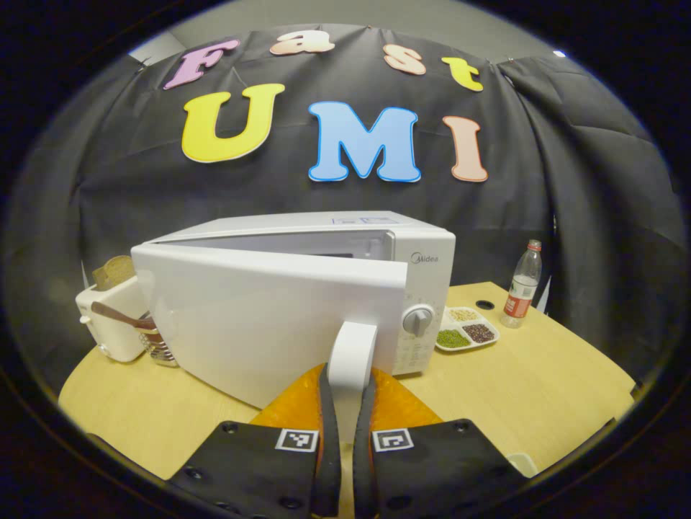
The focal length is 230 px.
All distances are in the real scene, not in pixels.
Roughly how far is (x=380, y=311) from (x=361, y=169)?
632 millimetres

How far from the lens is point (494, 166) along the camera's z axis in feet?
2.247

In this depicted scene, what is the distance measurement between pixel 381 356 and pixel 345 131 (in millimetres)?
711

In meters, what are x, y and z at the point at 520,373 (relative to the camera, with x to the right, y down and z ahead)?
(0.329, 0.240, 0.287)

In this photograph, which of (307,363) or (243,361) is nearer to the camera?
(307,363)

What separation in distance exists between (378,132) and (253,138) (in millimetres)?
392

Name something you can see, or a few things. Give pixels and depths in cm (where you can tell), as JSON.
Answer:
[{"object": "wooden table", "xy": [553, 389]}, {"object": "bread slice", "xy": [116, 270]}, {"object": "brown utensil", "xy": [161, 346], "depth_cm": 30.3}, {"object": "white toaster", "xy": [108, 331]}, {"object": "plastic bottle", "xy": [521, 288], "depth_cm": 39.9}, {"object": "white microwave", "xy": [422, 249], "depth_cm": 24.6}]

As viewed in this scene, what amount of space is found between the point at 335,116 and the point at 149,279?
2.305 feet

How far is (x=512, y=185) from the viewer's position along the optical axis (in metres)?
0.705

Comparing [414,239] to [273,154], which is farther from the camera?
[273,154]

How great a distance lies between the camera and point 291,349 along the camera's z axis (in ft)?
0.527

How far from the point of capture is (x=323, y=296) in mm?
137

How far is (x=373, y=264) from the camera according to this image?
140mm

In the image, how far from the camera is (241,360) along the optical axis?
18.7cm

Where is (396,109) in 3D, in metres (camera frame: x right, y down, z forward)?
(0.172, -0.576, 0.611)

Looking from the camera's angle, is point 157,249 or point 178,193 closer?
point 157,249

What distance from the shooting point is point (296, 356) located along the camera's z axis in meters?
0.161

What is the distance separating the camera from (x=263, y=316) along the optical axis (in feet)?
0.511
